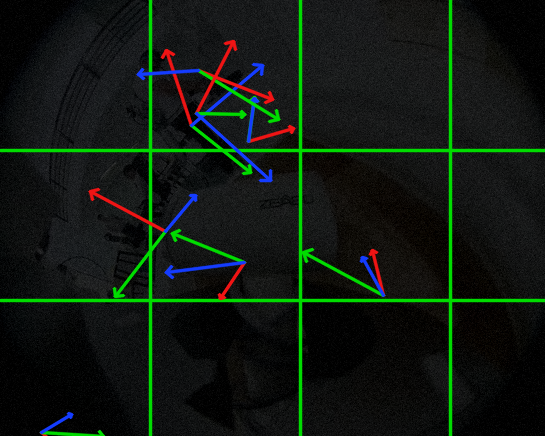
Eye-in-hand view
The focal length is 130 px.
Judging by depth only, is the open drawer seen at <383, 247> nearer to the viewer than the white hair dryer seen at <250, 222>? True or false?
False.
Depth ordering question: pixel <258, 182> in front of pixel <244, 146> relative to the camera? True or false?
True.
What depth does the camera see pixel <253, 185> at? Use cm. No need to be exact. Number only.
8
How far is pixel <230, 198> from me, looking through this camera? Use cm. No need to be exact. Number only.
8
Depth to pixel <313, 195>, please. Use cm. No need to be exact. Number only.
7
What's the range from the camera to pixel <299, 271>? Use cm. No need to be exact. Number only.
8
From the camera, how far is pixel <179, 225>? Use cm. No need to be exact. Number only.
8
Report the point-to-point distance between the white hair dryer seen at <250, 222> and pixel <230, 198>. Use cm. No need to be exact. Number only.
2
